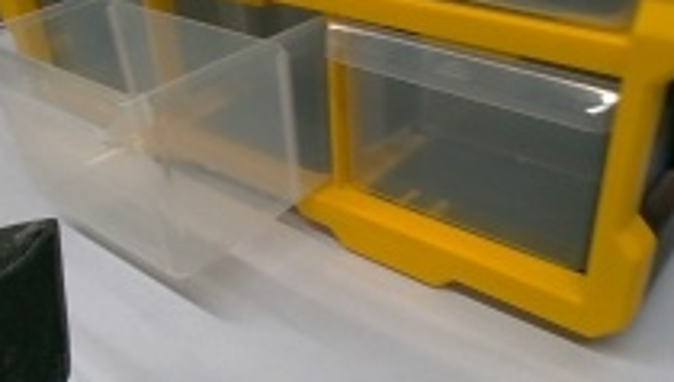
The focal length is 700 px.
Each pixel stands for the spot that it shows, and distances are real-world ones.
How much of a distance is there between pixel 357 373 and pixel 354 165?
0.100 metres

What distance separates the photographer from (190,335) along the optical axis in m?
0.278

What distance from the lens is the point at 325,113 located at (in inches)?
11.96

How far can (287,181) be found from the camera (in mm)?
302

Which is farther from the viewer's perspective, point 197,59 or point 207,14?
point 207,14

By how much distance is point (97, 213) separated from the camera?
297mm

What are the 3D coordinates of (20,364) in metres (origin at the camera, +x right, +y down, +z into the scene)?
(-0.037, 0.020, 0.081)

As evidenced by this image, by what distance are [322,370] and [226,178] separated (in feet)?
0.270

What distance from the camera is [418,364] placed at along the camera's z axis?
0.261 metres

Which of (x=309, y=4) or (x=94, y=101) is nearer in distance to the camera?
(x=94, y=101)

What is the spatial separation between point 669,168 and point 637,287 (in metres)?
0.051

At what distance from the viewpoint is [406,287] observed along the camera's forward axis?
11.72 inches

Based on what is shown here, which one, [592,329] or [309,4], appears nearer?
[592,329]

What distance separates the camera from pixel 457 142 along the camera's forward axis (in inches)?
10.80

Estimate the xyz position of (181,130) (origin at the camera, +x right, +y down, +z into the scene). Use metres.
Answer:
(-0.054, -0.021, 0.245)

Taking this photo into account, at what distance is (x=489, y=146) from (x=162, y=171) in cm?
12.1

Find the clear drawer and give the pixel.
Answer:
(139, 120)

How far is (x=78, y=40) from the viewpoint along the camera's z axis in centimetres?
32.9
